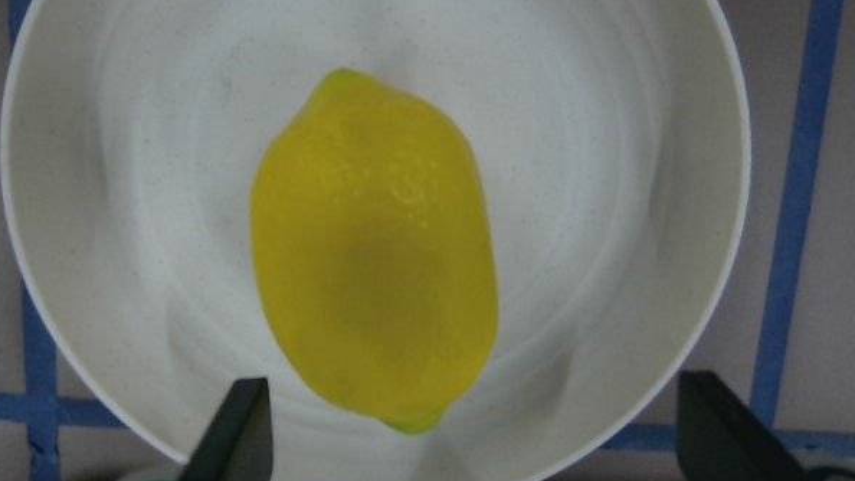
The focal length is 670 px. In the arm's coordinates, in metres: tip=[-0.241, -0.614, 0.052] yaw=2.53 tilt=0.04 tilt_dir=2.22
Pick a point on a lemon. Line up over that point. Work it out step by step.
Lemon: at (370, 238)
Where the gripper would land: (469, 389)
Error right in the image ≈ -0.022 m
Error up in the image ≈ 0.041 m
Image right, in the arm's axes = (cos(yaw), sin(yaw)) = (cos(2.53), sin(2.53)) = (-0.819, 0.574)
Image up, in the arm's axes = (-sin(yaw), cos(yaw)) = (-0.574, -0.819)
Move = error right × image right + error up × image up = -0.022 × (-0.819, 0.574) + 0.041 × (-0.574, -0.819) = (-0.006, -0.046) m
Goal = tip + move = (-0.241, -0.614) + (-0.006, -0.046) = (-0.247, -0.660) m
Length of the move = √((-0.006)² + (-0.046)²) = 0.046 m
Already lined up (within 0.02 m)? 0.046 ≥ 0.02, so no
